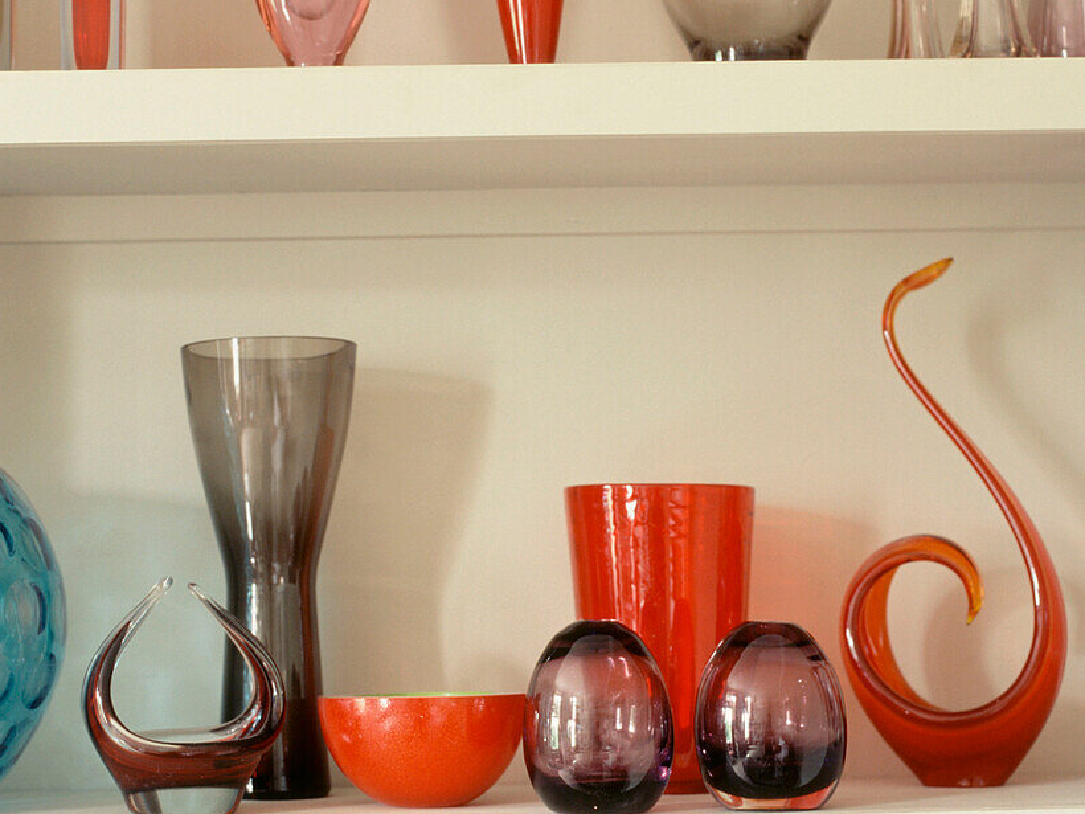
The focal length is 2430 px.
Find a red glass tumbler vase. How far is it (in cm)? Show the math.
Pixel: (666, 579)
Edge pixels: (645, 483), (700, 789)
Apparent size = √((700 - 645)² + (789 - 483)²) = 311 px
Physical size ≈ 20.2 cm
Depth = focal length × physical size / apparent size = 2430 × 20.2 / 311 = 157.8 cm
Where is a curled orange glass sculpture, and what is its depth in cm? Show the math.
Pixel: (873, 653)
Edge pixels: (925, 269), (965, 784)
Apparent size = √((965 - 925)² + (784 - 269)²) = 517 px
Physical size ≈ 33.6 cm
Depth = focal length × physical size / apparent size = 2430 × 33.6 / 517 = 157.9 cm
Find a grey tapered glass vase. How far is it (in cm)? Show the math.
Pixel: (274, 516)
Edge pixels: (265, 338), (291, 796)
Apparent size = √((291 - 265)² + (796 - 338)²) = 459 px
Physical size ≈ 30.1 cm
Depth = focal length × physical size / apparent size = 2430 × 30.1 / 459 = 159.4 cm
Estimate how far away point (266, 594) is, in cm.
159.5
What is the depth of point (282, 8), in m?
1.56
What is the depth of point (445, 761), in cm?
149.6
